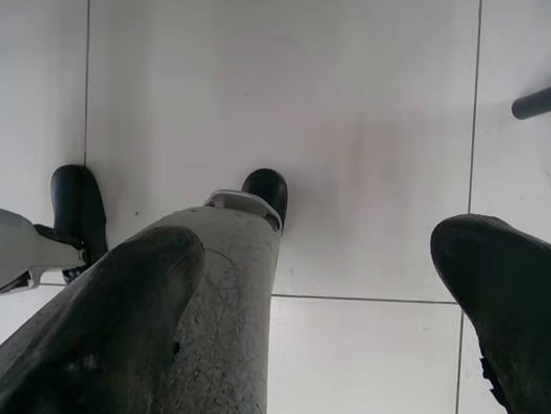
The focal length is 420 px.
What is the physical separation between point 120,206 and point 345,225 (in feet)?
1.01

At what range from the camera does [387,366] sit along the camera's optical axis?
0.58 metres

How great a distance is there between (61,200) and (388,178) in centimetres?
43.4

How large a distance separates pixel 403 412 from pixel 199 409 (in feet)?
1.88

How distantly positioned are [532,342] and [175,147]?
1.776 ft

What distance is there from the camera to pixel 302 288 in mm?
570

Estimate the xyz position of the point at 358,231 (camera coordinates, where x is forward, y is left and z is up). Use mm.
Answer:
(557, -110, -32)

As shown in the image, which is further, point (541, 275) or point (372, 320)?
point (372, 320)

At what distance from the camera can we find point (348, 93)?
1.786ft

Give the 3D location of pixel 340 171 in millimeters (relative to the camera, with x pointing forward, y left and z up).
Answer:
(552, -86, 47)

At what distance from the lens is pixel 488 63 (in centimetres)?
53.1

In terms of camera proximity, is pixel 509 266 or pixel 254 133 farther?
pixel 254 133

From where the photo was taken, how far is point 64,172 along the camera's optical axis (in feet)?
1.86

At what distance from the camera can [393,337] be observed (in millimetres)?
574

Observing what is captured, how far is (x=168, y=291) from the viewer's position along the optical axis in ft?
0.27

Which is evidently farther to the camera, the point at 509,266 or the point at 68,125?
the point at 68,125

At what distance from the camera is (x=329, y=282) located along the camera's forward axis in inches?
22.35

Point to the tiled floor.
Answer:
[264, 86]
